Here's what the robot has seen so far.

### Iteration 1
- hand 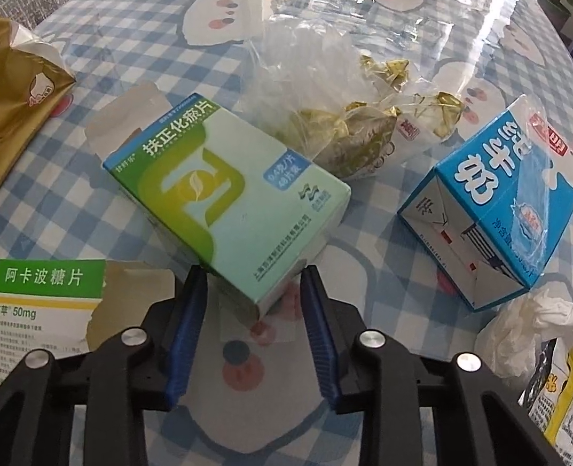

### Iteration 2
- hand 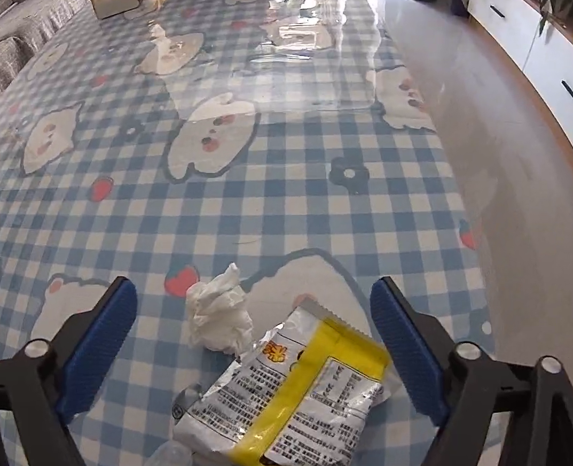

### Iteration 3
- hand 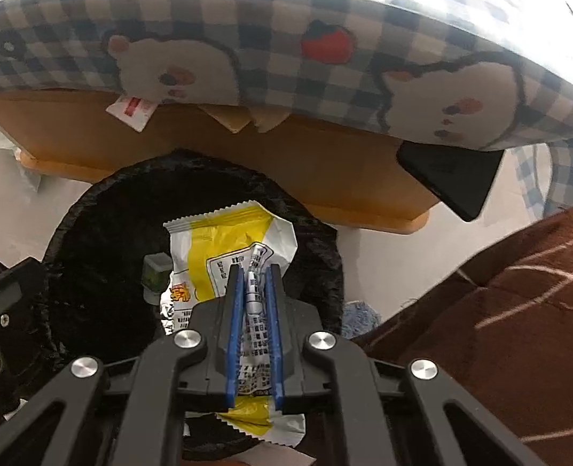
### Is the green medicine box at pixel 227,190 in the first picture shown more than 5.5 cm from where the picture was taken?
yes

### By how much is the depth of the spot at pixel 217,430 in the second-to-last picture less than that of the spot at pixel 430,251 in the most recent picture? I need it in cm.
47.7

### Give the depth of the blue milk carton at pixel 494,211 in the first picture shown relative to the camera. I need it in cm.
11.1

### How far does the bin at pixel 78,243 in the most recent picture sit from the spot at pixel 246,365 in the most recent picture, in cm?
26.1

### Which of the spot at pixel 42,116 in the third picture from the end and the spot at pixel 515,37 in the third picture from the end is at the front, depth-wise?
spot at pixel 42,116 in the third picture from the end

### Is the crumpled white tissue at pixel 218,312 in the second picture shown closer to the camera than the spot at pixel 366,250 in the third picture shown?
yes

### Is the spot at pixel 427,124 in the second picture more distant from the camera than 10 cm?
yes

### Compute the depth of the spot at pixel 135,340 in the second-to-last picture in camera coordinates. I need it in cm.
18.1

